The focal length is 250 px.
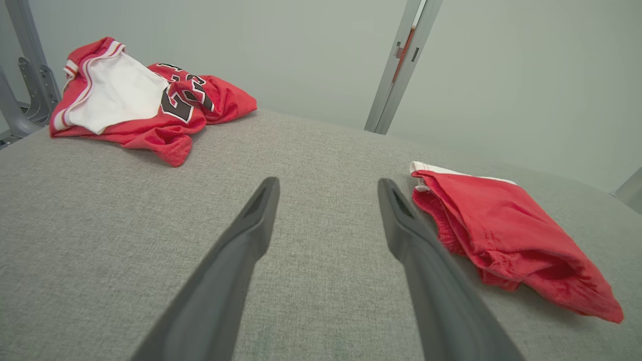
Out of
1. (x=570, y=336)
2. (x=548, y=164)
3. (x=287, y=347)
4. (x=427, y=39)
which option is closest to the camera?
(x=287, y=347)

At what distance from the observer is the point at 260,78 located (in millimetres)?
691

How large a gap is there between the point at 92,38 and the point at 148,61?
0.518 feet

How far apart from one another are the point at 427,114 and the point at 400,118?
7.9 cm

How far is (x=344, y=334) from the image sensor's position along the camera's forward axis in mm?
166

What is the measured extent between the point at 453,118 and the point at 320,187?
0.642m

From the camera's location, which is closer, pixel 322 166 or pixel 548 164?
pixel 322 166

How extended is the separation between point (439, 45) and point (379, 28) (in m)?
0.166

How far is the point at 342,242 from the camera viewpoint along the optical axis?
0.725 feet

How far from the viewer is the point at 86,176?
0.223 meters

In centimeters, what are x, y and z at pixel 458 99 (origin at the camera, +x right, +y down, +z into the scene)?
(40.0, -21.2, 70.8)

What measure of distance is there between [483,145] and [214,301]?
92.2cm

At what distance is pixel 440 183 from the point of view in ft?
0.830

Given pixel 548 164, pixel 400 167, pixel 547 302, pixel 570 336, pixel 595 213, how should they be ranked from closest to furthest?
pixel 570 336
pixel 547 302
pixel 400 167
pixel 595 213
pixel 548 164

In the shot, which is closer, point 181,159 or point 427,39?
point 181,159

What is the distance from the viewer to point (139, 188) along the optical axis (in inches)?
8.81

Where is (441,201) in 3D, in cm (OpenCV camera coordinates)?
(11.7, 2.9, 23.8)

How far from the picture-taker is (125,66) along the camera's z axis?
0.327 meters

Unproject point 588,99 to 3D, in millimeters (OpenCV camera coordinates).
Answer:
(794, -217, 689)

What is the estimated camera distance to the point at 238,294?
6.6 centimetres

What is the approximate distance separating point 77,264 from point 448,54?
794 millimetres

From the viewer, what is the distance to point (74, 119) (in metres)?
0.258

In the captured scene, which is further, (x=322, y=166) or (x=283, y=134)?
(x=283, y=134)
